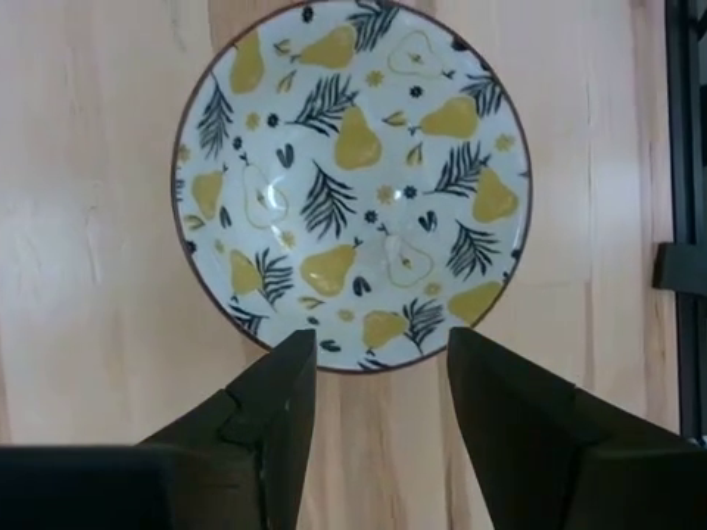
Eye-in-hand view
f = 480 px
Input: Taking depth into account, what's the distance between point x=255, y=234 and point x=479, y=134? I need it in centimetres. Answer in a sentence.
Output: The distance from point x=255, y=234 to point x=479, y=134 is 9.0 cm.
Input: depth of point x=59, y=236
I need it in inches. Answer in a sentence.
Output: Relative to the camera, point x=59, y=236 sits at a depth of 7.0 in.
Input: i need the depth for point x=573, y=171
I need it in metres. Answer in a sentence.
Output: From where the picture was taken, point x=573, y=171 is about 0.237 m away.
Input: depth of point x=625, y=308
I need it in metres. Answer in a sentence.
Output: Point x=625, y=308 appears at a camera distance of 0.247 m.
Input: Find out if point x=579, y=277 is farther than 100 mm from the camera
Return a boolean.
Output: True
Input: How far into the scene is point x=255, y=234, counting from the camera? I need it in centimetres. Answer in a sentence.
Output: The camera sees point x=255, y=234 at a depth of 17.9 cm.
